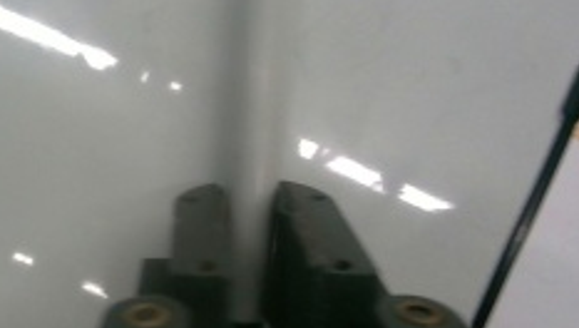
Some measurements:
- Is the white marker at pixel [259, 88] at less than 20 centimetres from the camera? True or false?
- true
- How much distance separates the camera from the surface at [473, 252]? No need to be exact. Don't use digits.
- twelve centimetres
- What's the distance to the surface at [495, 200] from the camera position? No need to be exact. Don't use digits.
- twelve centimetres
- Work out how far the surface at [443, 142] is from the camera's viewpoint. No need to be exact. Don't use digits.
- twelve centimetres
